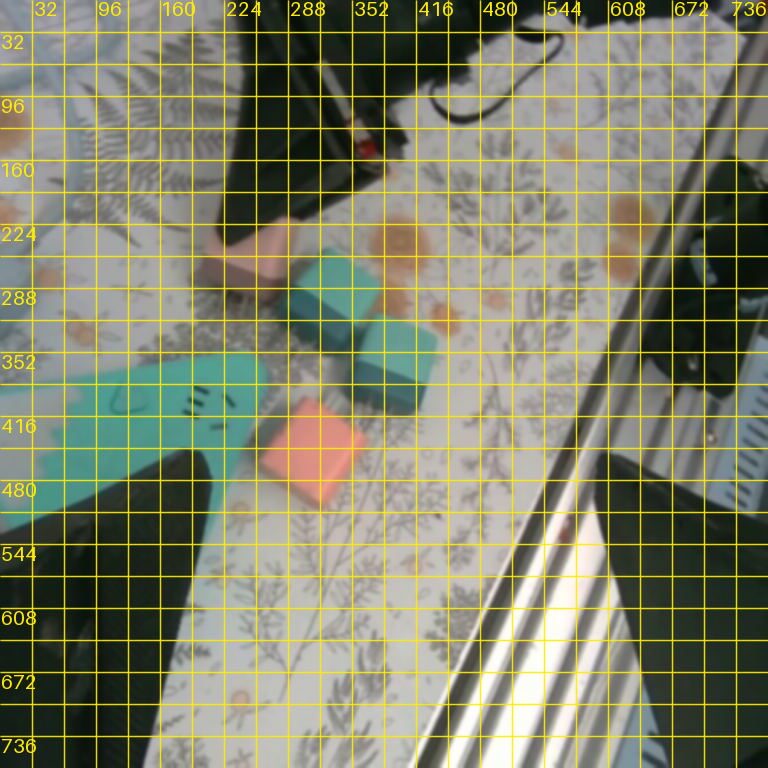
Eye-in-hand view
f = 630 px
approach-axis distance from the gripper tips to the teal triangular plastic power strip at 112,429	3.2 inches
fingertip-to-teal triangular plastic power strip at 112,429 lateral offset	left: 5.0 inches
